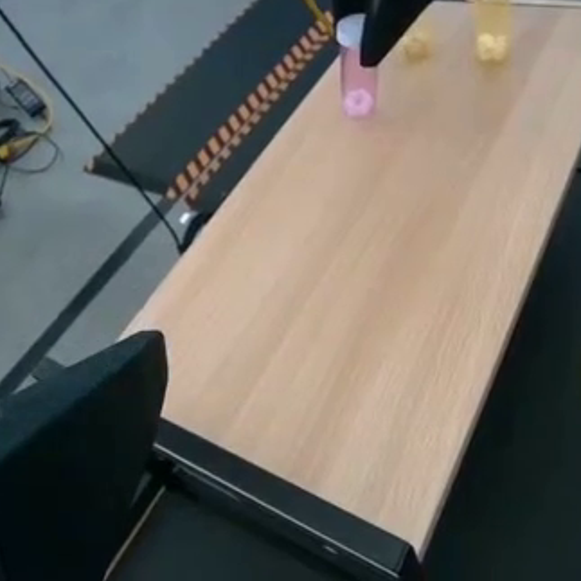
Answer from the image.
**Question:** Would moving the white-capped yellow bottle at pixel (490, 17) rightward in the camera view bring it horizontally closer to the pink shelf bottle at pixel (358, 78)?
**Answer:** no

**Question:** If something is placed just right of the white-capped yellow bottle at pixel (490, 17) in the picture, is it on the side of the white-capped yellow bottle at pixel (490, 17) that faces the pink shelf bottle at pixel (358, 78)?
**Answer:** no

